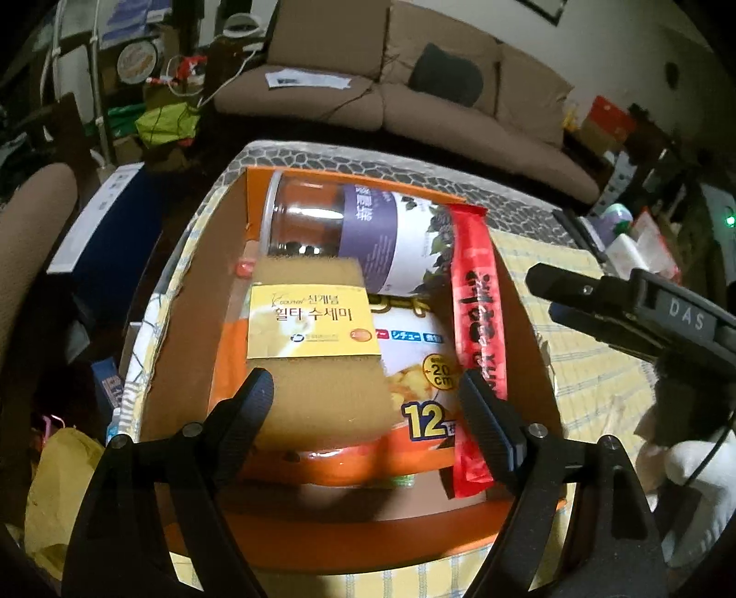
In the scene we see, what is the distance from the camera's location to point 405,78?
98.4cm

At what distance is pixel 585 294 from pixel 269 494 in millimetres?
223

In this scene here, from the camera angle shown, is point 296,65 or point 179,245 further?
point 296,65

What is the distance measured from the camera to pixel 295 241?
190 millimetres

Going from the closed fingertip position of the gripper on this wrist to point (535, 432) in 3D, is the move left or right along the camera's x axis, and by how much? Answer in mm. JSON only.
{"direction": "right", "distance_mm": 53}

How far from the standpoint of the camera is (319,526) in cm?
14.4

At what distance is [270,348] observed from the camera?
137mm

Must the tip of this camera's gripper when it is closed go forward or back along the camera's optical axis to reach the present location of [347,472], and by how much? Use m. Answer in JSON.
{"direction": "forward", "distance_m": 0.026}

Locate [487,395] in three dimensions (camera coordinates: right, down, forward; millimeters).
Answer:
(42, 34, 87)

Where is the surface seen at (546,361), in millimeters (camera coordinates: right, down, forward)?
(130, 47, 170)

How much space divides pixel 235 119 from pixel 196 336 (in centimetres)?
92.1

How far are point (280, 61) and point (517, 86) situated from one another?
1231 millimetres

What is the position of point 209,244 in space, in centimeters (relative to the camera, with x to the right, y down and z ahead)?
(-11.4, -3.8, 18.4)

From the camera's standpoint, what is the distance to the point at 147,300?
60.8 cm

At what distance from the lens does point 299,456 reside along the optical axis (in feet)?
0.496

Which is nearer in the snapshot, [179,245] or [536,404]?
[536,404]

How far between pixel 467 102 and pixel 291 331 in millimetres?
1429

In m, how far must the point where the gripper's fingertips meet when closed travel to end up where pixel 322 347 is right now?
0.028

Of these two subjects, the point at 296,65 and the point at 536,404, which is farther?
the point at 296,65

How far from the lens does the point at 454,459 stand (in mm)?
179

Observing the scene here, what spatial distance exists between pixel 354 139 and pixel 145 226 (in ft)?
2.379

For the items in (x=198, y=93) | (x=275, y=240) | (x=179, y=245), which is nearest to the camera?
(x=275, y=240)

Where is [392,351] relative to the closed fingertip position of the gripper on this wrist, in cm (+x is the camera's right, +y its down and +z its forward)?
(2.1, 0.9, 8.9)

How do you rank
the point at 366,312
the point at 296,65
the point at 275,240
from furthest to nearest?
the point at 296,65, the point at 275,240, the point at 366,312

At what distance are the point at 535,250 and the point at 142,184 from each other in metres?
0.944

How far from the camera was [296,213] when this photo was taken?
18.8cm

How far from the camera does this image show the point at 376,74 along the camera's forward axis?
102.6cm
